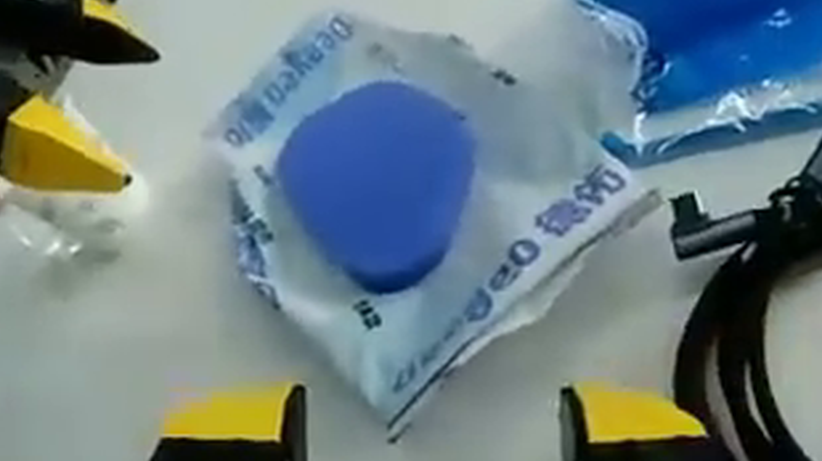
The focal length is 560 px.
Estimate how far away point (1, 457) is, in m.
0.240
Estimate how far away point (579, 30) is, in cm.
23.2
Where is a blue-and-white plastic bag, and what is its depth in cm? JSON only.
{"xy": [550, 192], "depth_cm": 17.2}
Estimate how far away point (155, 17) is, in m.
0.577
